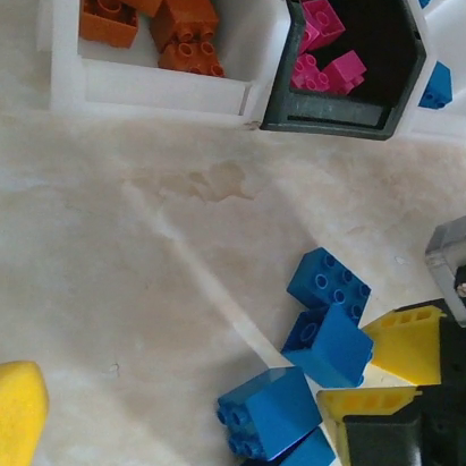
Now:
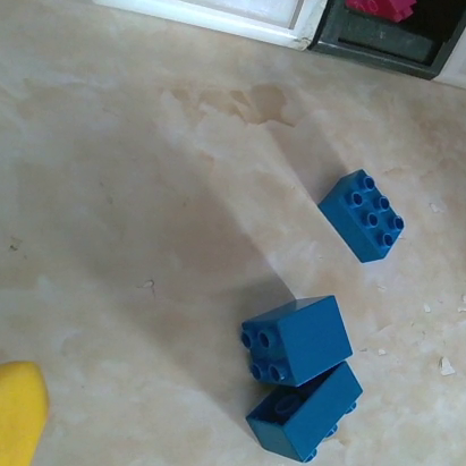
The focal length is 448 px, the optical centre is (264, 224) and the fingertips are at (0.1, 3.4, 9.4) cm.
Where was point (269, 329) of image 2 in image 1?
[239, 408]
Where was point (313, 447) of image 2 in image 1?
out of view
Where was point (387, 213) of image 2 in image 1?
[352, 284]
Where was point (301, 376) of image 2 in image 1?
[272, 452]
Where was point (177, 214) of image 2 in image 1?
[140, 297]
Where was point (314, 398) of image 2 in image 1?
[285, 465]
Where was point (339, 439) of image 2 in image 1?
out of view
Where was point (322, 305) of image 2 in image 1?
[289, 378]
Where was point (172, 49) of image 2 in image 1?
[131, 143]
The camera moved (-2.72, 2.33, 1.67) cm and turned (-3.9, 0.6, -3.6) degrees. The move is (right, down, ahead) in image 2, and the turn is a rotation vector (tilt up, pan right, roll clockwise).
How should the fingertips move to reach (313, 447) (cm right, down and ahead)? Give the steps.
Match in image 1: out of view, so can't triangulate
Depth ≈ 19.8 cm
Right of the camera = (x - centre x) * depth / focal length = (313 - 264) * 19.8 / 448 = 2.2 cm
Down from the camera = (y - centre y) * depth / focal length = (447 - 224) * 19.8 / 448 = 9.9 cm
From the fingertips = (right, down, depth) - fingertips = (2.2, 9.9, 19.8) - (0.1, 3.4, 9.4) = (2.1, 6.5, 10.4) cm
Would the fingertips close on that exact spot? no
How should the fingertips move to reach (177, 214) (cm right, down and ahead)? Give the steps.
Match in image 1: (140, 297)
Lens distortion: small
Without the rotation = (140, 297) rotated by (3.9, -0.6, 3.6) degrees = (133, 258)
Parallax in x = 133 - 177 = -44 px
Pixels from centre = 133 - 264 = -131 px
Depth = (focal length * move right - pixels from centre * move ahead) / parallax = (448 * (-2.72) - (-131) * 1.67) / (-44) = (-1218.56 - (-218.77)) / (-44) = -999.79 / (-44) = 22.7 cm
Right of the camera = (x - centre x) * depth / focal length = (177 - 264) * 22.7 / 448 = -4.4 cm
Down from the camera = (y - centre y) * depth / focal length = (214 - 224) * 22.7 / 448 = -0.5 cm
From the fingertips = (right, down, depth) - fingertips = (-4.4, -0.5, 22.7) - (0.1, 3.4, 9.4) = (-4.5, -3.9, 13.3) cm
Would the fingertips close on that exact spot? no
